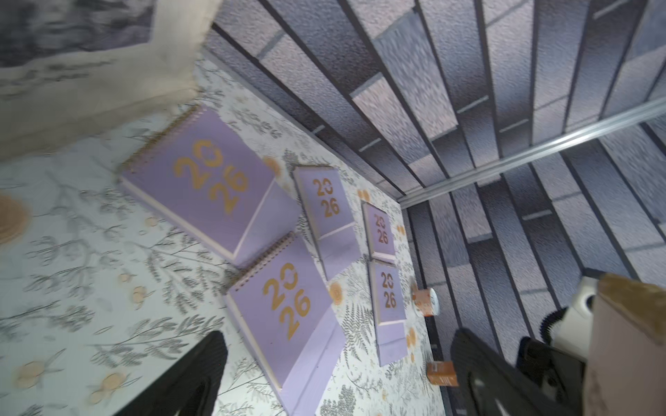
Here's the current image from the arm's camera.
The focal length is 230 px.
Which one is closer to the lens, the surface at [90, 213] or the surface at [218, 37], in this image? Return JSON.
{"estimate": "surface at [90, 213]"}

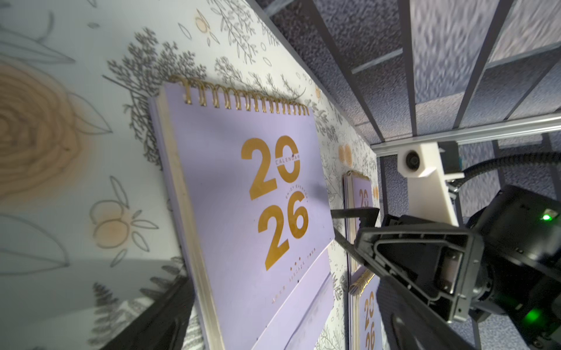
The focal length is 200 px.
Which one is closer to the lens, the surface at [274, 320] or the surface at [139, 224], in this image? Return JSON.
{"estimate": "surface at [139, 224]"}

